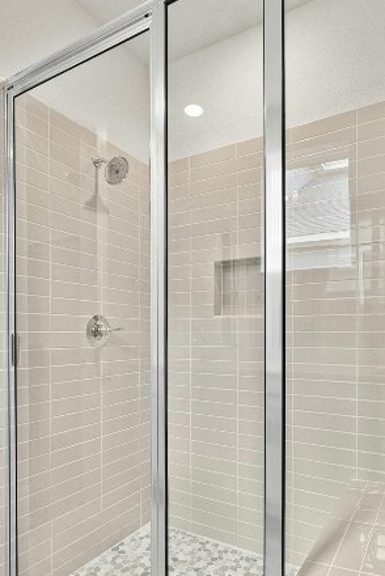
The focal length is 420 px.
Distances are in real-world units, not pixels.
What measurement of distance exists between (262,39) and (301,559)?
1.37 metres

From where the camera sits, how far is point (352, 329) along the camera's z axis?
124 centimetres

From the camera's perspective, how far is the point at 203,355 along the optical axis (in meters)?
1.56

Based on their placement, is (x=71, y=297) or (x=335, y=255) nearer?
(x=335, y=255)

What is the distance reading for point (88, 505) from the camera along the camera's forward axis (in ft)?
5.53

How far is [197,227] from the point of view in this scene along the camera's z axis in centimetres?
154

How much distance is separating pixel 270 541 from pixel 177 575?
0.48 meters

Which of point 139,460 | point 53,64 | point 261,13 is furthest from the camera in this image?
point 53,64

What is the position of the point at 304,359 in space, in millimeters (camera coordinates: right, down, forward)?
(329, 215, 1198)

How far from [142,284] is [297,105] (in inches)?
27.9

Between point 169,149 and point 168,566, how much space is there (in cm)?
128

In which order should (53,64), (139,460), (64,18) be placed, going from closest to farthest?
(139,460) → (53,64) → (64,18)

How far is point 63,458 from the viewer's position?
1.70 metres

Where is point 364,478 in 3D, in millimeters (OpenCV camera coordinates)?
(500, 555, 1135)

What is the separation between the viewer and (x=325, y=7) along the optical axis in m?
1.44

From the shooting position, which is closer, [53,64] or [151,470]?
[151,470]

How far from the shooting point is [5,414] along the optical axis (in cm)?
164

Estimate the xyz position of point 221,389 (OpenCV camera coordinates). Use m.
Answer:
(0.12, 0.41, 1.60)

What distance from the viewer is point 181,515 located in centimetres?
132

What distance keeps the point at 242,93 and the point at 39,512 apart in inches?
70.6

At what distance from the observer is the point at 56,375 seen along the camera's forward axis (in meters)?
1.73

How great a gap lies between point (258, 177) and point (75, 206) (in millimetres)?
802

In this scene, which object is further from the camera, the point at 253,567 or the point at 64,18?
the point at 64,18
